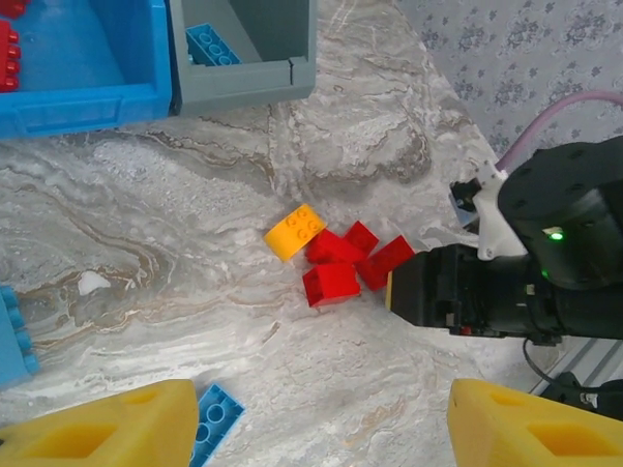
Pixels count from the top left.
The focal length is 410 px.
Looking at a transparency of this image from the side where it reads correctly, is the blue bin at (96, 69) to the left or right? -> Left.
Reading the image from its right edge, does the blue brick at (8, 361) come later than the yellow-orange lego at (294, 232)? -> Yes.
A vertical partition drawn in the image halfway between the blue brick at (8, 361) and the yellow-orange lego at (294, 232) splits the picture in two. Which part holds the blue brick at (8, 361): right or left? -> Left.
